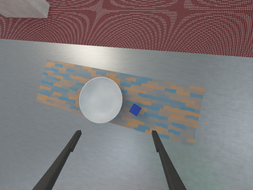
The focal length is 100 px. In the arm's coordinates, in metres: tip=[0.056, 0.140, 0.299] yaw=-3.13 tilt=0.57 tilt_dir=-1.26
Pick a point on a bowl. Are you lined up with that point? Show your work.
Bowl: pixel (100, 99)
Going straight down, the gripper lands at: (137, 111)
Offset right in the image ≈ -0.151 m
Offset up in the image ≈ 0.042 m
Image right, in the arm's axes = (cos(yaw), sin(yaw)) = (cos(-3.13), sin(-3.13)) = (-1.000, -0.012)
Image up, in the arm's axes = (-sin(yaw), cos(yaw)) = (0.012, -1.000)
Move = offset right * image right + offset up * image up = -0.151 * (-1.000, -0.012) + 0.042 * (0.012, -1.000) = (0.152, -0.040) m
New position = tip + move = (0.056, 0.140) + (0.152, -0.040) = (0.208, 0.100) m
Distance to move = sqrt(0.152^2 + (-0.040)^2) = 0.157 m
Lined up (within 0.02 m)? 0.157 >= 0.02, so no
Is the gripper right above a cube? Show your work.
Cube: pixel (135, 109)
Going straight down, the gripper lands at: (137, 111)
Offset right in the image ≈ -0.008 m
Offset up in the image ≈ 0.006 m
Image right, in the arm's axes = (cos(yaw), sin(yaw)) = (cos(-3.13), sin(-3.13)) = (-1.000, -0.012)
Image up, in the arm's axes = (-sin(yaw), cos(yaw)) = (0.012, -1.000)
Move = offset right * image right + offset up * image up = -0.008 * (-1.000, -0.012) + 0.006 * (0.012, -1.000) = (0.008, -0.006) m
New position = tip + move = (0.056, 0.140) + (0.008, -0.006) = (0.064, 0.134) m
Distance to move = sqrt(0.008^2 + (-0.006)^2) = 0.010 m
Lined up (within 0.02 m)? 0.010 < 0.02, so yes
